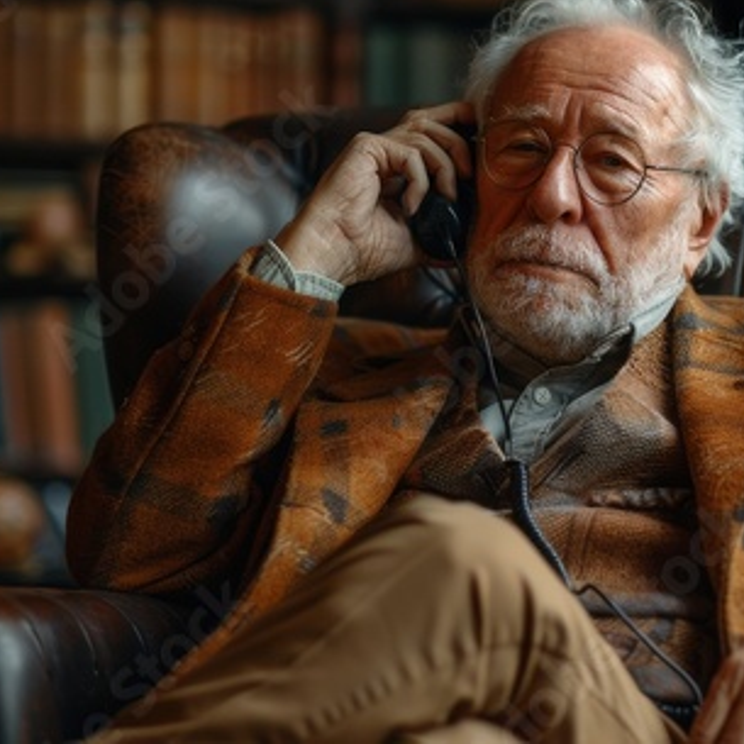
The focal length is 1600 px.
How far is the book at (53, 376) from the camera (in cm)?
316.4
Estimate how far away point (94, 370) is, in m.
3.189
